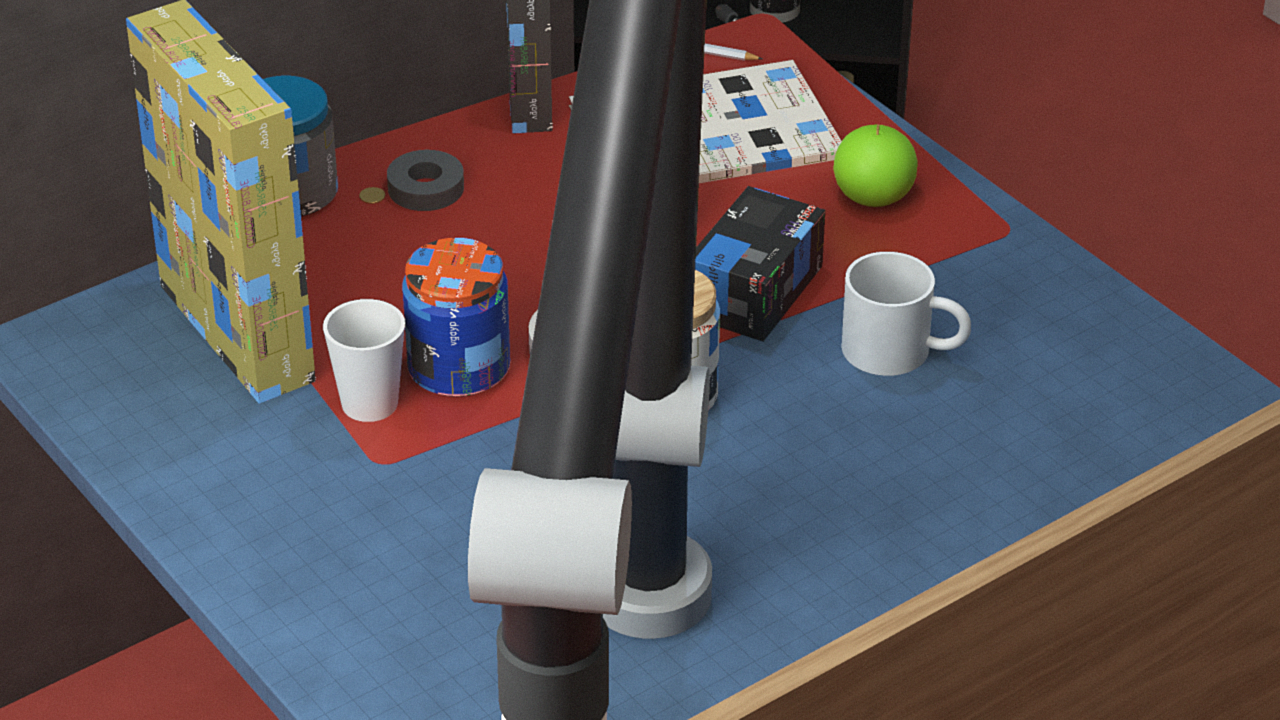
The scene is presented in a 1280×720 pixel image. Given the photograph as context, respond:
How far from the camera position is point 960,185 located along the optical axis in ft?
8.98

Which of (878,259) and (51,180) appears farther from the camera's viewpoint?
(51,180)

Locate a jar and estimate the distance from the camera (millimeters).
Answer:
(456, 317), 2435 millimeters

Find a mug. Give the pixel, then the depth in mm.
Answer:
(893, 314), 2479 mm

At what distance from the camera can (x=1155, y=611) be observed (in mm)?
2238

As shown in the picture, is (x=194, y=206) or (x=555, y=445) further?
(x=194, y=206)

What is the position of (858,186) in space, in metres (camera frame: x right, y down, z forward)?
(0.201, -0.159, 2.672)

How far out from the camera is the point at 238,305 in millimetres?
2444

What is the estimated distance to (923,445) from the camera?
96.52 inches

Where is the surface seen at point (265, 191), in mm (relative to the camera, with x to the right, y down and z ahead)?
(-304, -137, 2363)

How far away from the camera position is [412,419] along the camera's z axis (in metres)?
2.48

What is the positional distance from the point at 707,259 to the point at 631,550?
0.39 metres

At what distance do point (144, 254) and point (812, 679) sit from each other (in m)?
1.32

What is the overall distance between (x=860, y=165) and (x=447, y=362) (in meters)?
0.45

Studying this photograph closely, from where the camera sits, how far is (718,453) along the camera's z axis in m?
2.44

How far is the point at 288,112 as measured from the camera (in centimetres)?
233.2

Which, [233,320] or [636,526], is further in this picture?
[233,320]

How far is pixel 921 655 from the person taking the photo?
6.771 feet

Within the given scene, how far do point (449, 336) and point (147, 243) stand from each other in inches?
29.48
